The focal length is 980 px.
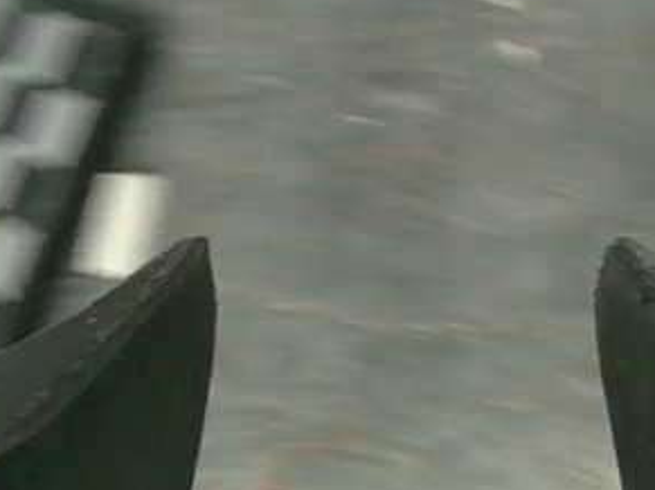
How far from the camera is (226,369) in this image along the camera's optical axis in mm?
424

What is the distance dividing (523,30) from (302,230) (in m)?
0.124

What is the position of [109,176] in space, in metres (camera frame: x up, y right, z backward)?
(0.035, -0.106, -0.491)

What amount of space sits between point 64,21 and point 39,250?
0.397 ft

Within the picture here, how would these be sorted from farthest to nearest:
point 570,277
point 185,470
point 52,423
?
point 570,277
point 185,470
point 52,423

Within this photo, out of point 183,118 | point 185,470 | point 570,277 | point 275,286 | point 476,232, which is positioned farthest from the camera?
point 183,118

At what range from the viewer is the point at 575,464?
12.66 inches

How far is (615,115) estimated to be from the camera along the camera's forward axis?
33.3 centimetres

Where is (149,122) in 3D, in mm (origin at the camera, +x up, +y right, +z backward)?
(61, -86, -485)

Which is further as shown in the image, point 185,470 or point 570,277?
point 570,277

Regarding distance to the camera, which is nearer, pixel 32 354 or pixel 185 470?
pixel 32 354

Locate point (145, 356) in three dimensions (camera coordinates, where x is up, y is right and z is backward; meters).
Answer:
(-0.012, -0.020, -0.112)

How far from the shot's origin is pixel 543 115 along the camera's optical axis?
0.351 m

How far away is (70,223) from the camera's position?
0.490 meters

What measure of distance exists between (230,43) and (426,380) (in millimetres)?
193

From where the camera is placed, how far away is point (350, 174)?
1.318 feet

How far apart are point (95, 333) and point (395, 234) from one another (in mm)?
280

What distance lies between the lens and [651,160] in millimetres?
322

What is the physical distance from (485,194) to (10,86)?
28.9cm

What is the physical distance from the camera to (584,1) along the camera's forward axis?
0.348 meters

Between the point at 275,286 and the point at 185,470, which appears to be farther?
the point at 275,286

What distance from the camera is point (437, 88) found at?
38.1 centimetres

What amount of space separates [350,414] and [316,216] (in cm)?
8.2
